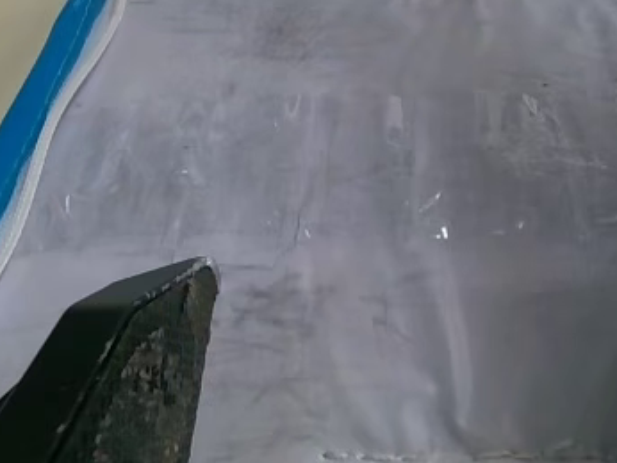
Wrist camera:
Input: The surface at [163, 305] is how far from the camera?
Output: Approximately 8.4 cm
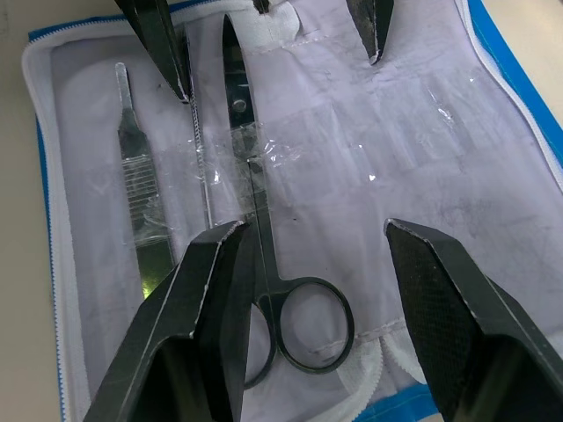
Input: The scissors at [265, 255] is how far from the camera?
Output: Approximately 10.9 cm
